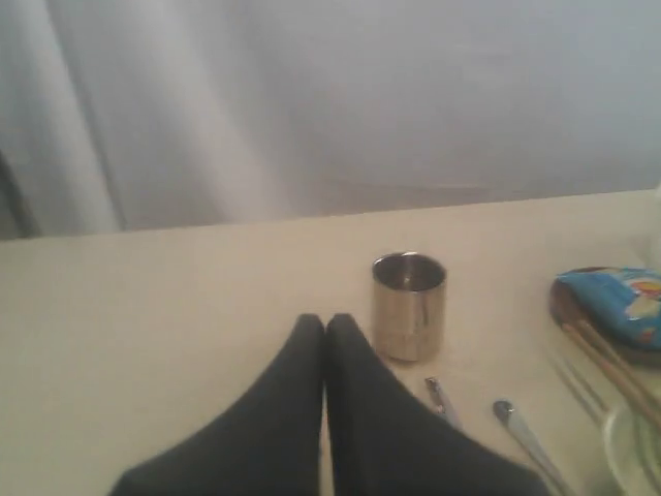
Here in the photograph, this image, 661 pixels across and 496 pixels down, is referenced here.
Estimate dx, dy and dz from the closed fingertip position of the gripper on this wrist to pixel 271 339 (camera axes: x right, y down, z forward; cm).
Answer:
(-5.7, 7.9, 37.4)

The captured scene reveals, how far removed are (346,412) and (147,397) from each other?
40.1 cm

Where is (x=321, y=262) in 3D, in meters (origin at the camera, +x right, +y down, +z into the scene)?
(-0.008, 0.046, 0.627)

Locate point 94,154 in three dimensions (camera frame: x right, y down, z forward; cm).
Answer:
(-40.1, -12.2, 88.0)

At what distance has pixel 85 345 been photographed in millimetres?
489

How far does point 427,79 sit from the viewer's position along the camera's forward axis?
901 millimetres

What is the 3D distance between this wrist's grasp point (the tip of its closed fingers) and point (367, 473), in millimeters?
64

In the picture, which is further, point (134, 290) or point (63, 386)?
point (134, 290)

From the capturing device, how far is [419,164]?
0.963m

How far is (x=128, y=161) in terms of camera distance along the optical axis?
0.891 m

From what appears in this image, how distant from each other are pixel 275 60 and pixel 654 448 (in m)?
0.732

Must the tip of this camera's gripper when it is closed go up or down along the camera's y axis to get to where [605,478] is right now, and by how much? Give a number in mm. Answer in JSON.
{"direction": "down", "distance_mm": 139}

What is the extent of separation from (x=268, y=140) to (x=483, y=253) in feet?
1.457

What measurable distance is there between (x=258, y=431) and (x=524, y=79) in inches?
38.31

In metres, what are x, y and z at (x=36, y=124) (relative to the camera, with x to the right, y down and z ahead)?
(-0.479, -0.166, 0.844)

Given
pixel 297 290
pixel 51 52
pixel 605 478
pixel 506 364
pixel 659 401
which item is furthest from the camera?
pixel 51 52

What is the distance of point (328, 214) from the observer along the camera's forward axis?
0.986m

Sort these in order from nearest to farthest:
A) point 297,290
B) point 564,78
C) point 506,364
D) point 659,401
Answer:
point 659,401 < point 506,364 < point 297,290 < point 564,78

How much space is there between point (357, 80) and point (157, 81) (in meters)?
0.336

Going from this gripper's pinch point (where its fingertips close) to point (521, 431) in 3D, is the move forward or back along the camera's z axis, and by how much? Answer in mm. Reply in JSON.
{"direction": "forward", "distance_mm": 267}

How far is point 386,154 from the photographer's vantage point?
0.947 m

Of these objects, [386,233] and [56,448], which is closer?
[56,448]

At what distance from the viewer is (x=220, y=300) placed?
0.557 metres

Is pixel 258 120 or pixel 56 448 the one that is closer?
pixel 56 448

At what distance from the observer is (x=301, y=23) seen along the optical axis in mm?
838

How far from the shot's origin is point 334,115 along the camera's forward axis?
0.905 m

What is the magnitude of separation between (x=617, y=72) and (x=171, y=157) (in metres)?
0.817
